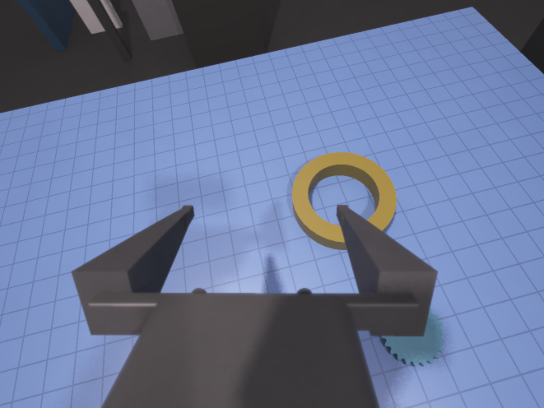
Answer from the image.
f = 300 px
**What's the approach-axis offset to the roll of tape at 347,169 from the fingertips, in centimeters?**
17.8 centimeters.

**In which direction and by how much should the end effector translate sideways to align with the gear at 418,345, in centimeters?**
Right by 13.0 centimeters.

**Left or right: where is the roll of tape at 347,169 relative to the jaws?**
Right.

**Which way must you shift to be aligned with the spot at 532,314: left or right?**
Right.

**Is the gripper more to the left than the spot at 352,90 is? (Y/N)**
Y.

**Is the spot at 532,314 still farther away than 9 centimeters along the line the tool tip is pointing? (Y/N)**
N.

